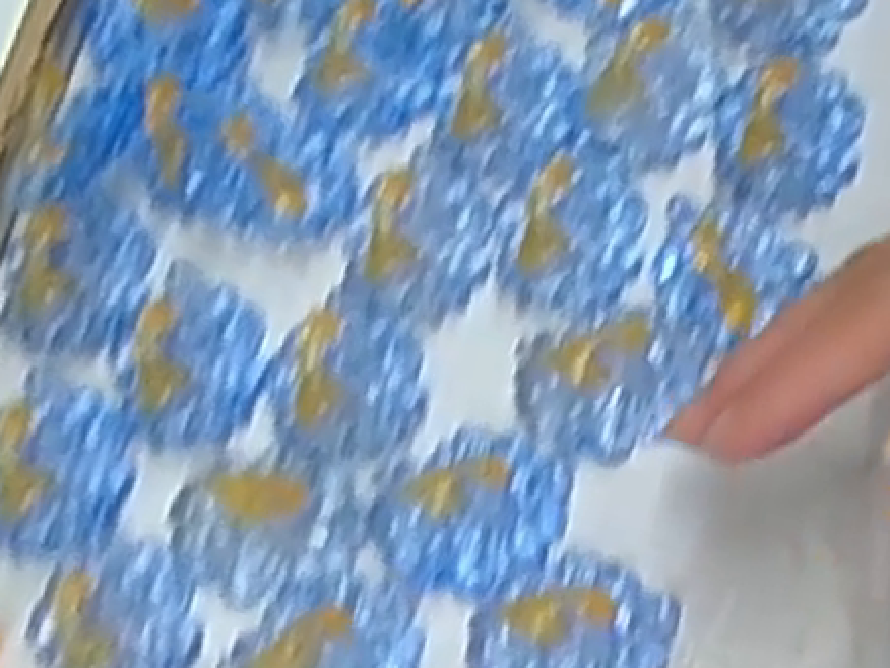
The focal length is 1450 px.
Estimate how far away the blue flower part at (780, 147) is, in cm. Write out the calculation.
Edges: (794, 57), (794, 217)
Physical size ≈ 3.4 cm
Size in the image = 217 − 57 = 160 px
Distance from the camera = focal length × physical size / size in the image = 1450 × 3.4 / 160 = 30.8 cm
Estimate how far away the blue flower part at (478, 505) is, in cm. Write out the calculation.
Edges: (390, 515), (568, 515)
Physical size ≈ 3.4 cm
Size in the image = 568 − 390 = 178 px
Distance from the camera = focal length × physical size / size in the image = 1450 × 3.4 / 178 = 27.7 cm
